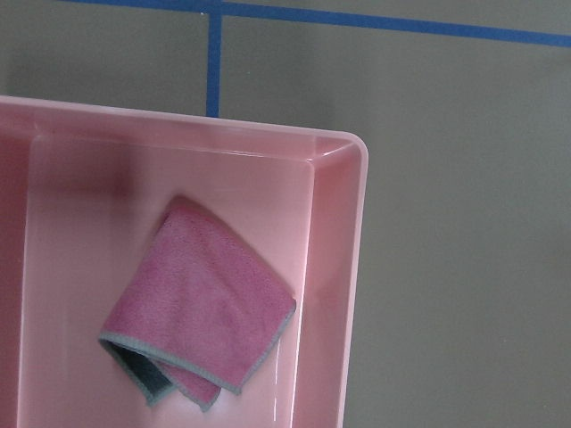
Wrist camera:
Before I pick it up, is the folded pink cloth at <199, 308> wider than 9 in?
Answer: No.
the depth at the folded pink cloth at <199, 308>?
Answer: 0.317 m.
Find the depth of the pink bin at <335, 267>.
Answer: 0.283 m.
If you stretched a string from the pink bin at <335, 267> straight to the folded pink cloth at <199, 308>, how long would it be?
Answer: 0.112 m.
